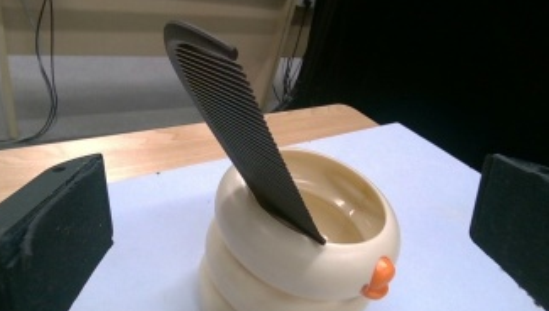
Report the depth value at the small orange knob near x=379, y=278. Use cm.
17.4 centimetres
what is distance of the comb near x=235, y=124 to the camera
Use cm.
13.0 centimetres
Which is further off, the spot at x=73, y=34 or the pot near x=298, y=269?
The spot at x=73, y=34
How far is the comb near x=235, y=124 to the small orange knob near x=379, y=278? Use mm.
103 millimetres
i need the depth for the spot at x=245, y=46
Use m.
1.748 metres
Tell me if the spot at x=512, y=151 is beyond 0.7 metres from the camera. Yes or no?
Yes
